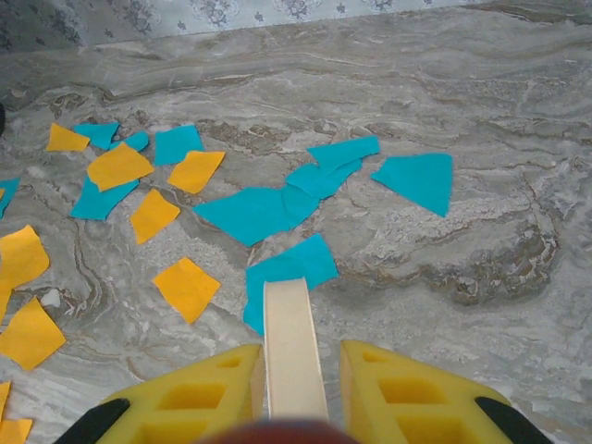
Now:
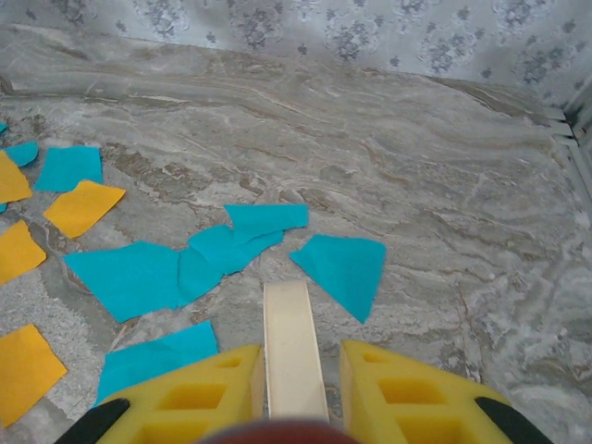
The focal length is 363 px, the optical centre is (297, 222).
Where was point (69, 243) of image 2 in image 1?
[193, 198]
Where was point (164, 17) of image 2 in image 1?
[217, 8]
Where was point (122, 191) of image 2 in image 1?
[222, 153]
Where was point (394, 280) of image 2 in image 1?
[464, 181]
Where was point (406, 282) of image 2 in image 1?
[475, 180]
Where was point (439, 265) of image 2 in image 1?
[503, 163]
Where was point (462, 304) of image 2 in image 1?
[530, 189]
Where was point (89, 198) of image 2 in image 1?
[198, 163]
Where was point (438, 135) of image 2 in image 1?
[482, 56]
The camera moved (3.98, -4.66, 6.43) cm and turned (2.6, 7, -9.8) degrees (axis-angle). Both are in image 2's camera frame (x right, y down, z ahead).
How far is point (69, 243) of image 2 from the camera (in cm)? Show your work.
Match in image 1: (193, 198)
Lens distortion: small
With the camera's turn undone = (193, 198) rotated by (-2.6, -7, 9.8) degrees = (148, 192)
Parallax in x = 148 - 69 = 79 px
Pixels from centre = 148 - 297 = -149 px
Depth = (focal length * move right - pixels from centre * move ahead) / parallax = (363 * 3.98 - (-149) * 6.43) / 79 = (1444.74 - (-958.07)) / 79 = 2402.81 / 79 = 30.4 cm
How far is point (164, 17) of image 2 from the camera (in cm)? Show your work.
Match in image 1: (217, 8)
Lens distortion: small
With the camera's turn undone = (217, 8) rotated by (-2.6, -7, 9.8) degrees = (209, 10)
Parallax in x = 209 - 164 = 45 px
Pixels from centre = 209 - 297 = -88 px
Depth = (focal length * move right - pixels from centre * move ahead) / parallax = (363 * 3.98 - (-88) * 6.43) / 45 = (1444.74 - (-565.84)) / 45 = 2010.58 / 45 = 44.7 cm
